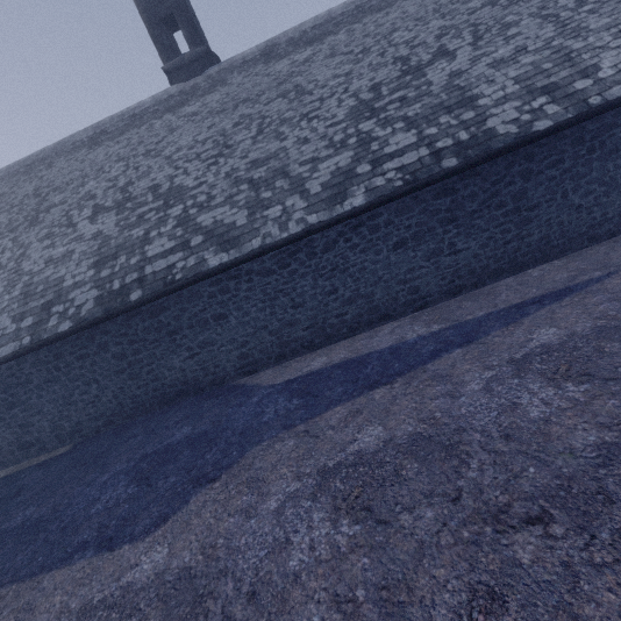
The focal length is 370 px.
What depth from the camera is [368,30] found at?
37.4 ft

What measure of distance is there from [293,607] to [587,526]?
2.82m

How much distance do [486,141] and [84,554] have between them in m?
10.5

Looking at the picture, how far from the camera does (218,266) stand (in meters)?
8.75

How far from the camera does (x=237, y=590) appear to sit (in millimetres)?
4237

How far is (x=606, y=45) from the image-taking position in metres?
7.74

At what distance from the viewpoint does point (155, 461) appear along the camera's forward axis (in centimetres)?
778

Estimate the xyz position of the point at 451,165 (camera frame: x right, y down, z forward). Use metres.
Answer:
(3.08, -3.15, 7.74)

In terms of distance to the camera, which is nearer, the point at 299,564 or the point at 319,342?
the point at 299,564

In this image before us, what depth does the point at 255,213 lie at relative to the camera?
9.17 meters

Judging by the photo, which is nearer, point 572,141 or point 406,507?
point 406,507

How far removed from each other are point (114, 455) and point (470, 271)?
921 centimetres

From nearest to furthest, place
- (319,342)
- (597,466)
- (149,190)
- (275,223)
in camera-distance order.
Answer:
(597,466)
(275,223)
(319,342)
(149,190)

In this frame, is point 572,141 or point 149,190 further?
point 149,190

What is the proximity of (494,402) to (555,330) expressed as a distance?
6.42 ft

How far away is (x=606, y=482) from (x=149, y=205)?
450 inches

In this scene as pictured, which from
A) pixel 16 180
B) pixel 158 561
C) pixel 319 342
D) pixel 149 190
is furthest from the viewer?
pixel 16 180

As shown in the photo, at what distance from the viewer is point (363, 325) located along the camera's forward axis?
9178mm

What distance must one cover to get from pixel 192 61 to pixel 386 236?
10586 millimetres

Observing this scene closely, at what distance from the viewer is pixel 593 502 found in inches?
132

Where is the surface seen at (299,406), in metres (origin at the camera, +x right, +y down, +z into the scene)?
(-0.18, 1.82, 7.27)

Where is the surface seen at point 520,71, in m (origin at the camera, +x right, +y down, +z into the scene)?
(4.99, -5.68, 8.26)

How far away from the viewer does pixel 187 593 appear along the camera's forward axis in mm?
4500
